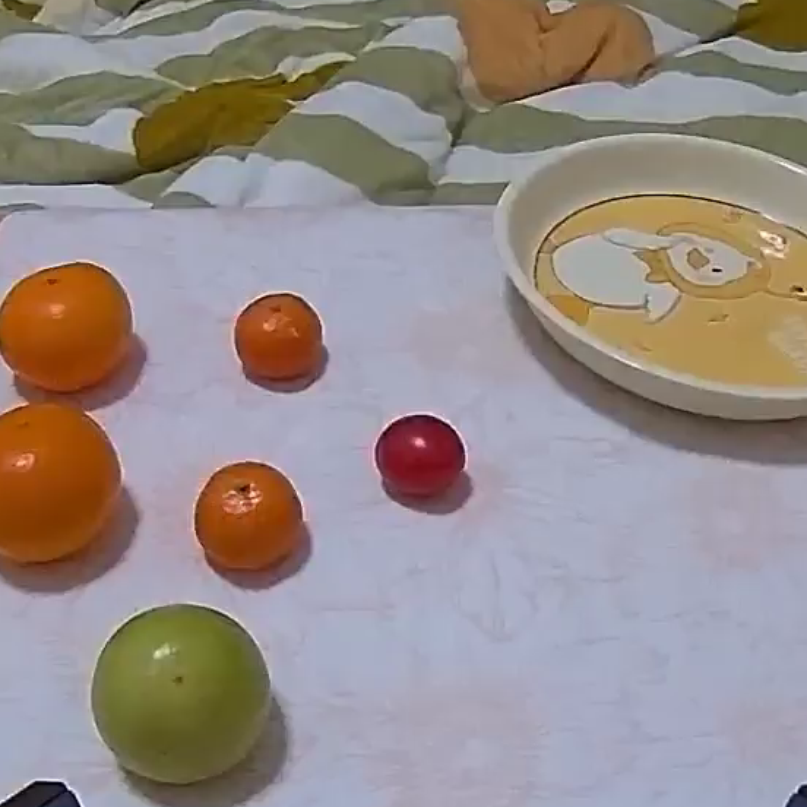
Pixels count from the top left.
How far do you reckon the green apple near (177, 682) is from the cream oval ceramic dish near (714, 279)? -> 0.32 metres
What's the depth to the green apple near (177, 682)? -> 0.30 metres
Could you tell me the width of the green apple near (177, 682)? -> 0.05 metres
